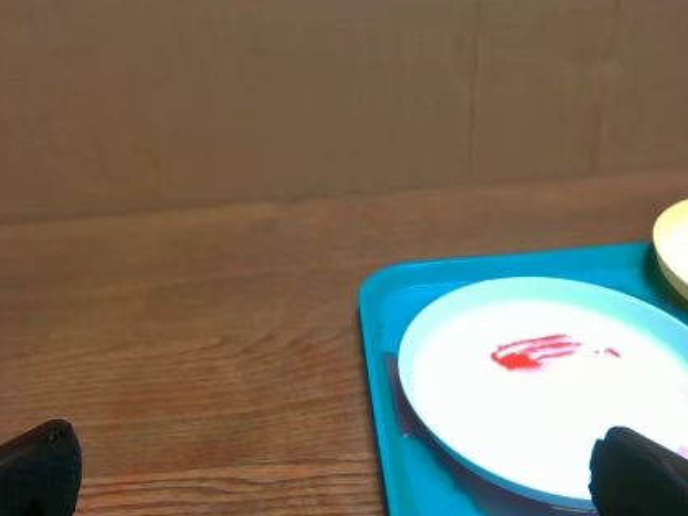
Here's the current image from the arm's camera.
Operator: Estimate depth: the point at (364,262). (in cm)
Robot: 47.7cm
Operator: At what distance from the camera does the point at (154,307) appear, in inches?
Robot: 17.3in
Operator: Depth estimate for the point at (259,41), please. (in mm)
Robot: 538mm
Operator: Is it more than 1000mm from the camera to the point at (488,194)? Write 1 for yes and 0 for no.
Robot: 0
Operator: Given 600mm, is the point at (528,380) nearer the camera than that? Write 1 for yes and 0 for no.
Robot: 1
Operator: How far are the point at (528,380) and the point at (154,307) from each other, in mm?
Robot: 295mm
